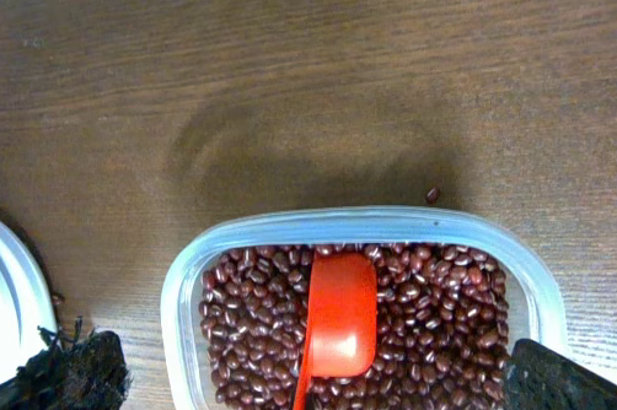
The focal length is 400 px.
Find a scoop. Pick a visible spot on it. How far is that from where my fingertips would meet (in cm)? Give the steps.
Where the fingertips would meet: at (319, 356), depth ≈ 9.5 cm
Scoop: at (343, 282), depth ≈ 16.2 cm
Forward = object depth - fingertip depth = 16.2 - 9.5 = 6.7 cm
Right of the fingertips ≈ 1.0 cm
Down from the fingertips ≈ -0.5 cm
Straight-line distance = √(forward² + right² + down²) = √(6.7² + 1.0² + (-0.5)²) = 6.8 cm
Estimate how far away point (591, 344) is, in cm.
20.3
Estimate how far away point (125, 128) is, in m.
0.253
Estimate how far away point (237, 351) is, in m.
0.186
